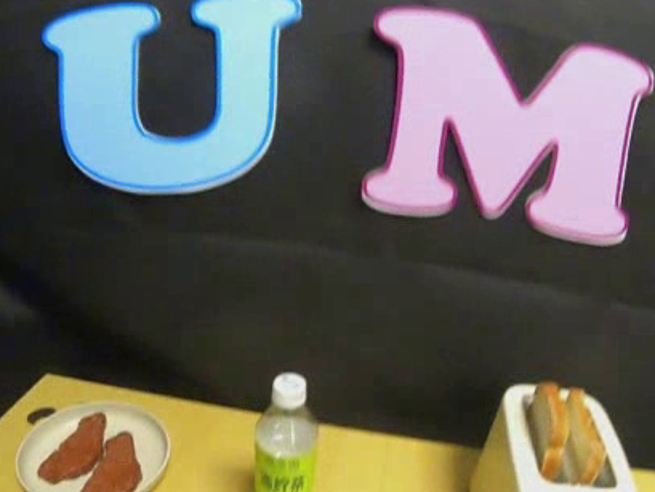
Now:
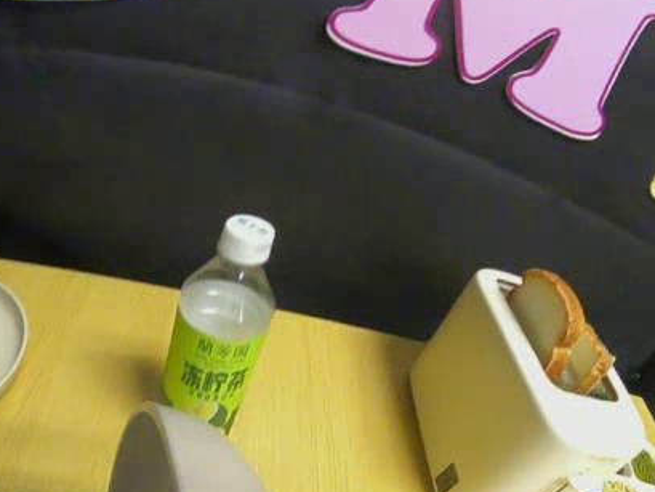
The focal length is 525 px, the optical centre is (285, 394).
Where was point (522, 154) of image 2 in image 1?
[560, 271]
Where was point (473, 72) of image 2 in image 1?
[492, 208]
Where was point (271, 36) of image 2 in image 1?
[322, 208]
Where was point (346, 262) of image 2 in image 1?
[424, 389]
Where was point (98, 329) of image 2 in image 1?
[222, 449]
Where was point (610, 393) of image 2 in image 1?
[611, 480]
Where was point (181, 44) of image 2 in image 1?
[259, 226]
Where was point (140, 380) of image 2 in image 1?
[247, 485]
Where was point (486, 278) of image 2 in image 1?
[512, 394]
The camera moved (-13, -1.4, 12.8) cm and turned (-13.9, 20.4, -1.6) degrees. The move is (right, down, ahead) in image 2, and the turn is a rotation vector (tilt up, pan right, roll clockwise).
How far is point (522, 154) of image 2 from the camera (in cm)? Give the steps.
In image 1: (560, 271)
Lens distortion: too large to triangulate
Depth ≈ 49.6 cm
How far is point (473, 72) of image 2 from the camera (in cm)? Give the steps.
In image 1: (492, 208)
Lens distortion: too large to triangulate
Depth ≈ 41.0 cm
